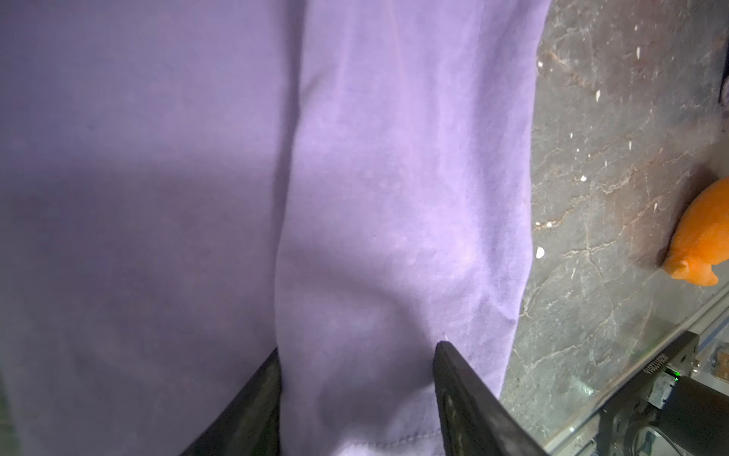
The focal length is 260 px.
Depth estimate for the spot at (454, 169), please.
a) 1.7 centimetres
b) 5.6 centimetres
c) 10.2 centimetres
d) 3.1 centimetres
c
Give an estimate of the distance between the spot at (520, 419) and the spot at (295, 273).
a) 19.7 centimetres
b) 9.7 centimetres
a
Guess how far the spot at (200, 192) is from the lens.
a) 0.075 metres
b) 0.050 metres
a
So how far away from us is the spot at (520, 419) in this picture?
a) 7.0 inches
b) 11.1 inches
a
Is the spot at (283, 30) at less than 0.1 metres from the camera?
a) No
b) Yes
b
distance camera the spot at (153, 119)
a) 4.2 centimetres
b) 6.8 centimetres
b
